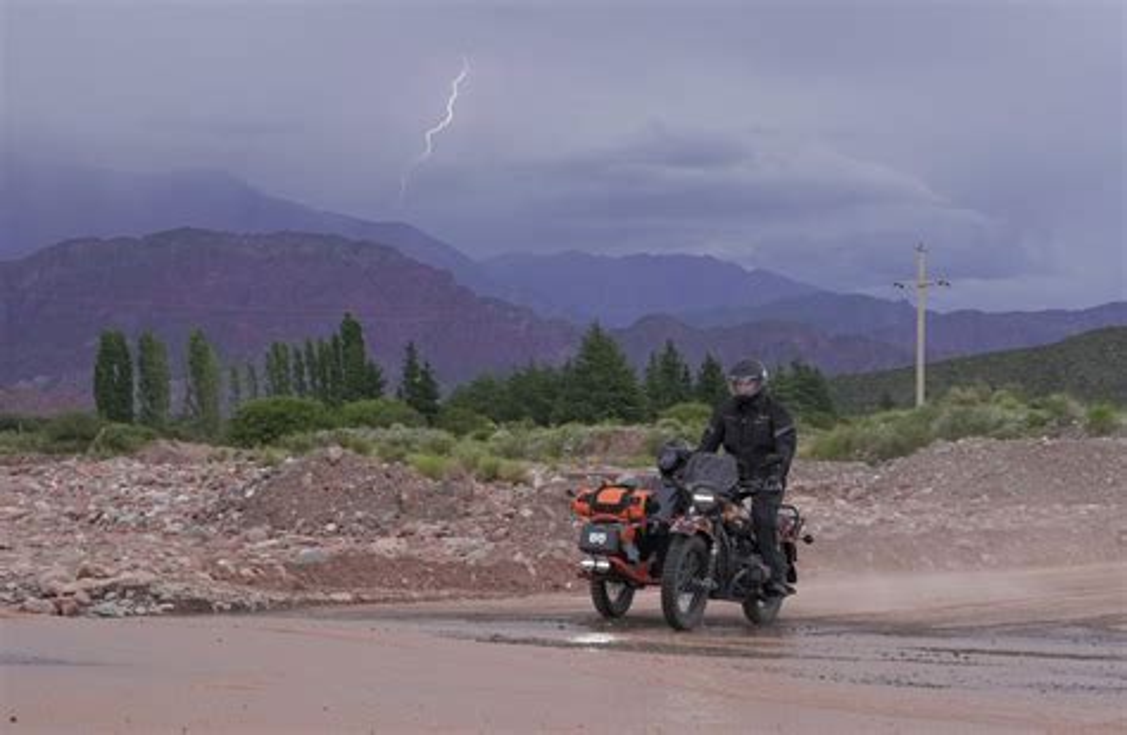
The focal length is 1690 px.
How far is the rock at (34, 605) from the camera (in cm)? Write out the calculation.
Edge pixels: (20, 604), (54, 608)
Physical span ≈ 30.3 cm
Span in the image = √((54 - 20)² + (608 - 604)²) = 34 px
Depth = focal length · physical span / span in the image = 1690 · 30.3 / 34 = 1506.1 cm
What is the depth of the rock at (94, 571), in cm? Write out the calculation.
Edge pixels: (76, 570), (112, 570)
Physical span ≈ 35.1 cm
Span in the image = 112 - 76 = 36 px
Depth = focal length · physical span / span in the image = 1690 · 35.1 / 36 = 1647.8 cm
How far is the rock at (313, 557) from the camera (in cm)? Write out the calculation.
Edge pixels: (293, 558), (329, 555)
Physical span ≈ 39.1 cm
Span in the image = √((329 - 293)² + (558 - 555)²) = 36 px
Depth = focal length · physical span / span in the image = 1690 · 39.1 / 36 = 1835.5 cm
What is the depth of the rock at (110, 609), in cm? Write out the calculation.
Edge pixels: (91, 608), (124, 608)
Physical span ≈ 29.0 cm
Span in the image = 124 - 91 = 33 px
Depth = focal length · physical span / span in the image = 1690 · 29.0 / 33 = 1485.2 cm
